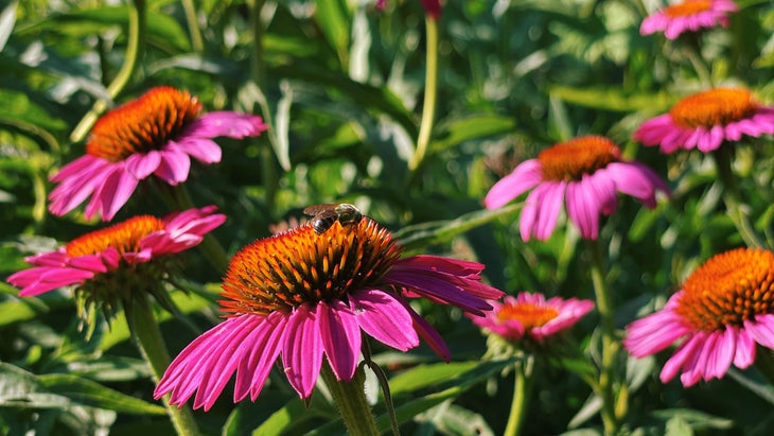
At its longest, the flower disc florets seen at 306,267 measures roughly four centimetres.
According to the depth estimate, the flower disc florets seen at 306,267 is thirty-two centimetres from the camera.
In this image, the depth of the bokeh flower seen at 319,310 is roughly thirty-one centimetres.
